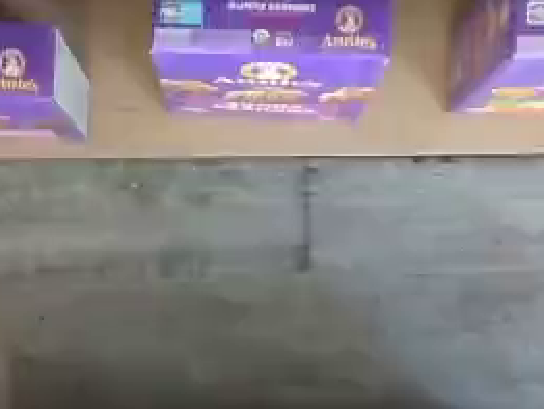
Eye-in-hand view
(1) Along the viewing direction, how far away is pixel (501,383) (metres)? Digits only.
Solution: 1.037
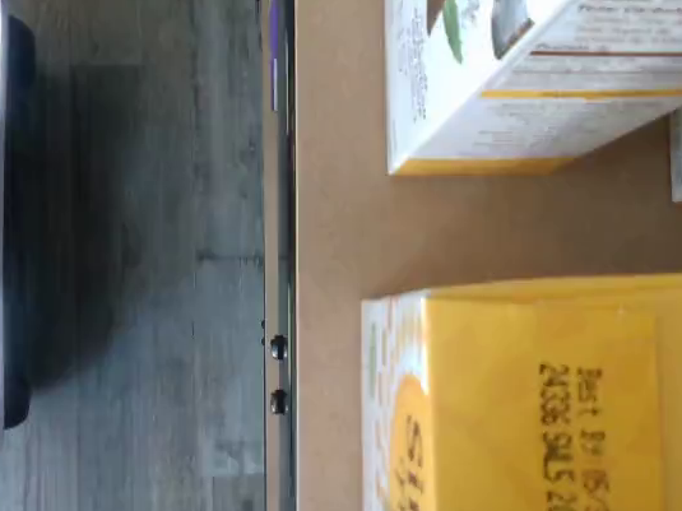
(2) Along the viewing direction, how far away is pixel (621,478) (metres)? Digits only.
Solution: 0.109
